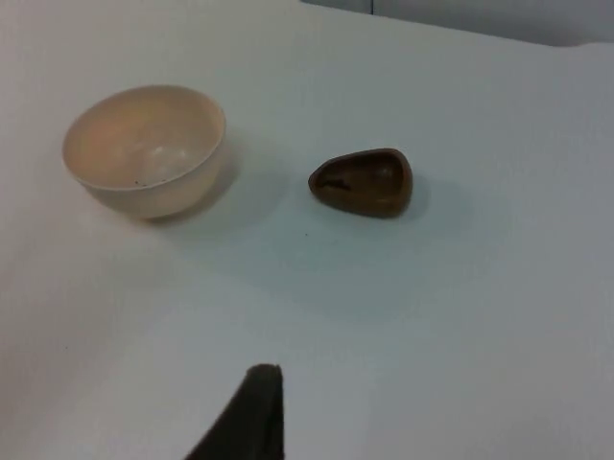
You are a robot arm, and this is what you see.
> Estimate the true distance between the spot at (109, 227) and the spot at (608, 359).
429 mm
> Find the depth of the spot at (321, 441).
397 mm
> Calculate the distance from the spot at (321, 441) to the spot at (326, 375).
49 mm
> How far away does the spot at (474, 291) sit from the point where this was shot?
467 mm
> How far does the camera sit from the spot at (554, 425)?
392 mm
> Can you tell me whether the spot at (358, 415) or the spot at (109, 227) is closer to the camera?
the spot at (358, 415)
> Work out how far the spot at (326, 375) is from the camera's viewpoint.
428 mm
